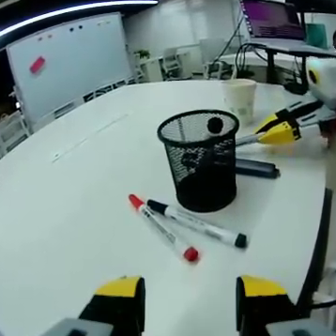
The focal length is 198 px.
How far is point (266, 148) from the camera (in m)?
0.328
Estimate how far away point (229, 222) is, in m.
0.222
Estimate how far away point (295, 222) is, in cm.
20.3
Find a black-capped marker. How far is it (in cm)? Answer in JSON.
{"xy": [196, 224], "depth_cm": 21.5}
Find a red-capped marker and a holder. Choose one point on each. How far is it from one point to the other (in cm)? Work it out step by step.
Red-capped marker: pixel (163, 228), depth ≈ 21.4 cm
Holder: pixel (200, 157), depth ≈ 19.0 cm
Difference across the image ≈ 8.4 cm
Depth difference = 21.4 − 19.0 = 2.4 cm
Straight-line distance = √(difference across the image² + depth difference²) = √(8.4² + 2.4²) = 8.7 cm
